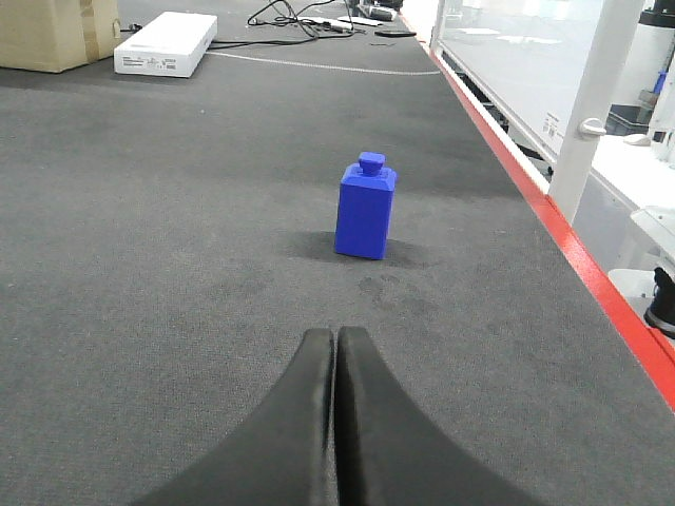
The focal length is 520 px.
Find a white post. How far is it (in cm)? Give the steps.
Location: (591, 105)
Endpoints: (574, 102), (607, 112)
Span in pixels = √((607 − 574)² + (112 − 102)²) = 34 px
Physical span ≈ 3.8 cm
Depth = focal length × physical span / span in pixels = 520 × 3.8 / 34 = 58.1 cm
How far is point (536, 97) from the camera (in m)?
0.786
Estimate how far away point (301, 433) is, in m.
0.079
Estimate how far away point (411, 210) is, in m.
0.584
